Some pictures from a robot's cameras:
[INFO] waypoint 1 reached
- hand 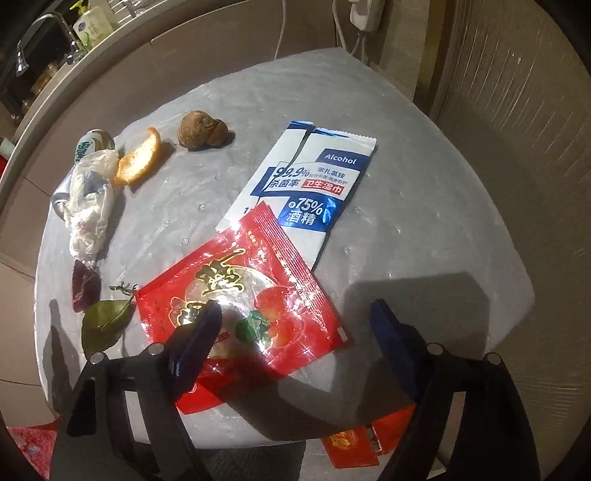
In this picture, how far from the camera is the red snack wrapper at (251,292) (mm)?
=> around 127 mm
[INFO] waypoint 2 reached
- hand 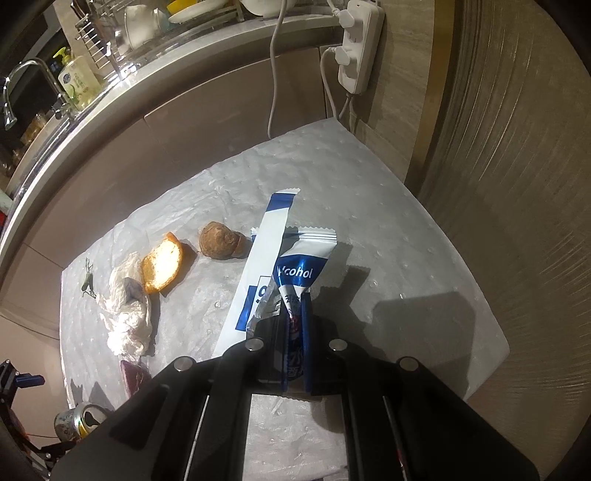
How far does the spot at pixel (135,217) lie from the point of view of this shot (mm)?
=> around 280 mm
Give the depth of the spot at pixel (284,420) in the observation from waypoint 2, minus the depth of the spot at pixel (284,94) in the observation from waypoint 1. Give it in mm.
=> -53 mm
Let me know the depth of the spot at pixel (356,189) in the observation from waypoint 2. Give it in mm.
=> around 236 mm
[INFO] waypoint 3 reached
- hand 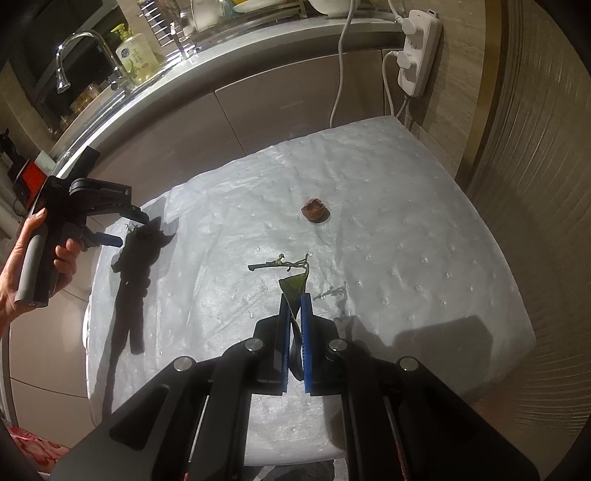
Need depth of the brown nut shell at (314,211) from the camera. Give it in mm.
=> around 227 mm
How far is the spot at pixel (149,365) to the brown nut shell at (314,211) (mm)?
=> around 258 mm
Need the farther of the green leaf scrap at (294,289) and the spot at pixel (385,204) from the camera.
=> the spot at pixel (385,204)
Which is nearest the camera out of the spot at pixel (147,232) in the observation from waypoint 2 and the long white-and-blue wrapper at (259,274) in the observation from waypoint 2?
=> the long white-and-blue wrapper at (259,274) in the observation from waypoint 2
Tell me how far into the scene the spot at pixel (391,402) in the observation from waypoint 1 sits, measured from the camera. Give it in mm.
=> around 97 mm
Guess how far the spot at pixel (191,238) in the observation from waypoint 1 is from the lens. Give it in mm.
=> around 150 mm
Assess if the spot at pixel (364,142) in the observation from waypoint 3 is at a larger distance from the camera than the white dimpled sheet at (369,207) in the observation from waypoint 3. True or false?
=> true
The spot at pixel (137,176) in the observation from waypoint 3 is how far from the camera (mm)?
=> around 380 mm
